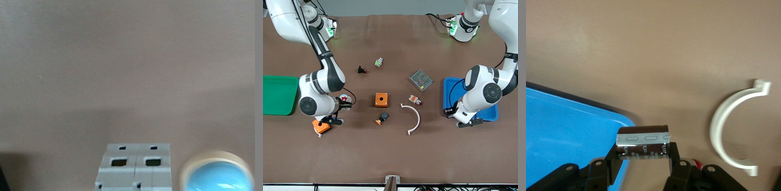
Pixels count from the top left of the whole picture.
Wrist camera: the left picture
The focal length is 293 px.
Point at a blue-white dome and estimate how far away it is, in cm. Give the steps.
Pixel: (216, 186)
Edge pixels: (179, 187), (254, 187)
Apparent size = 254 − 179 = 75 px
Actual size ≈ 6.5 cm
Distance = focal length × actual size ÷ apparent size = 293 × 6.5 ÷ 75 = 25.4 cm
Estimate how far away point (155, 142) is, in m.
0.27
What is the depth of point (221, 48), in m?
0.22
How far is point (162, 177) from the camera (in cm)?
14.2
